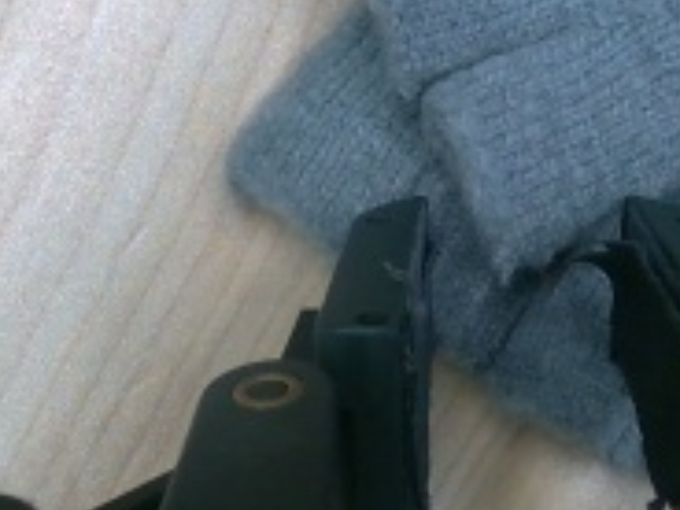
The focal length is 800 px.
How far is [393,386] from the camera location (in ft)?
0.25

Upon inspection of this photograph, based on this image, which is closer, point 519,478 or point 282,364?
point 282,364

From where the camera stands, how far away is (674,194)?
0.10m

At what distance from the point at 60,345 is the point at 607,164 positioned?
75 mm

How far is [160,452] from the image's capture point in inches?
4.39

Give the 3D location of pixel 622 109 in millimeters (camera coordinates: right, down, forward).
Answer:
(35, -18, 94)

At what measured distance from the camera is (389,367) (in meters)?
0.07

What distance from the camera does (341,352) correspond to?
7.6cm

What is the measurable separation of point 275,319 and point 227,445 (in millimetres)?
45

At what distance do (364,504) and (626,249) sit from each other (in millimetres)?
41

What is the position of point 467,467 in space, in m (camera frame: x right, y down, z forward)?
(0.018, 0.030, 0.110)

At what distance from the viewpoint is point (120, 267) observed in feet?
0.37

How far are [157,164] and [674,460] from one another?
0.08 metres

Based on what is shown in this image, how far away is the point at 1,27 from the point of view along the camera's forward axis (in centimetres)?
11.7

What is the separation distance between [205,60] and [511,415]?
66 mm

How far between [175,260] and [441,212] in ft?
0.13

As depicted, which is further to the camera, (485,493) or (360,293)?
(485,493)

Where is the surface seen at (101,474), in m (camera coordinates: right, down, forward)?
(-0.031, 0.029, 0.111)

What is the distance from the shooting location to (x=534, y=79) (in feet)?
0.34

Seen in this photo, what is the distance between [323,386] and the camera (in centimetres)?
7.4

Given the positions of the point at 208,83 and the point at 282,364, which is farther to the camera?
the point at 208,83
